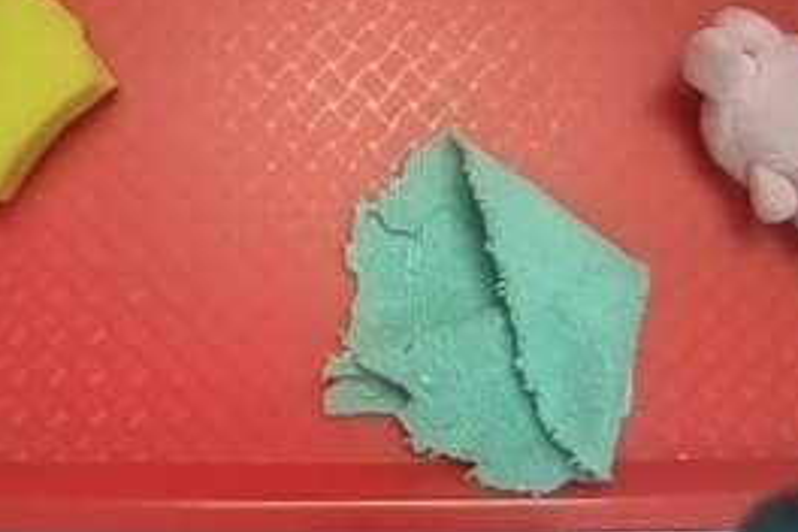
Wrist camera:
(1) If the hand sits mid-frame, which side of it, left or right, has more room to spare because of the yellow sponge?
Solution: right
(2) If the goal is to get the yellow sponge farther from the photo's vertical midline, should I tap its left or right side?
Solution: right
